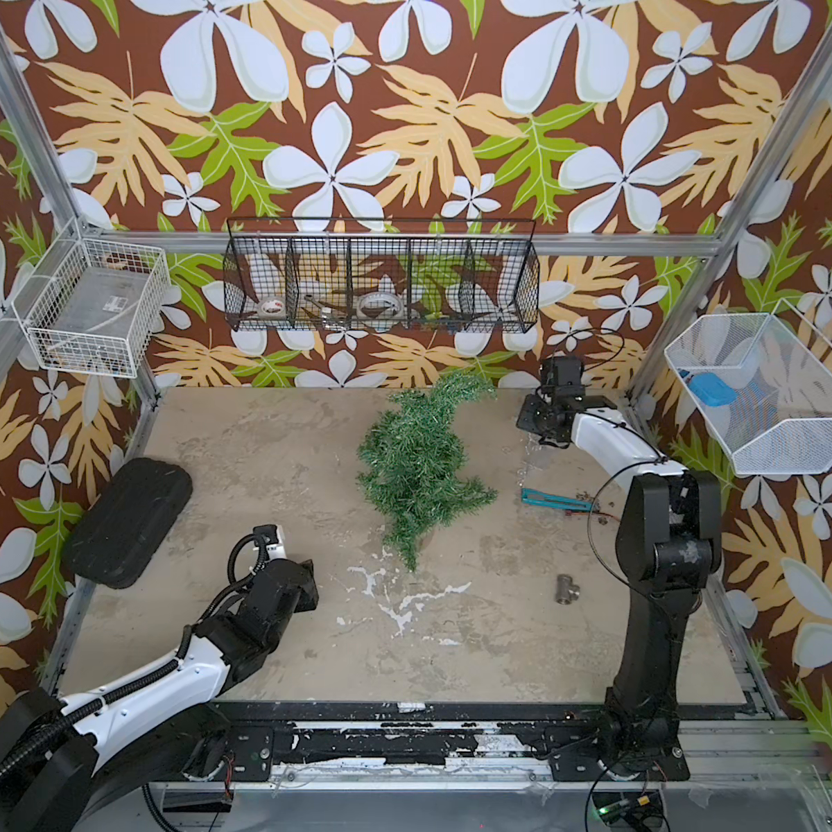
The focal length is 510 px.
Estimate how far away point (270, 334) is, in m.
1.15
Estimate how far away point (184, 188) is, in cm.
89.2
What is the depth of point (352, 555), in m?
0.97
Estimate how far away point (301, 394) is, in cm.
123.7
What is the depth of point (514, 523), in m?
1.01
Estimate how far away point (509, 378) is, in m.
1.25
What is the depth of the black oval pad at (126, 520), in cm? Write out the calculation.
Real span ~ 16.4 cm
Endpoints: (91, 498), (161, 543)
Span in pixels = sqrt((161 - 91)**2 + (543 - 498)**2) = 83 px
Depth = focal length * real span / span in pixels = 510 * 16.4 / 83 = 100.8 cm
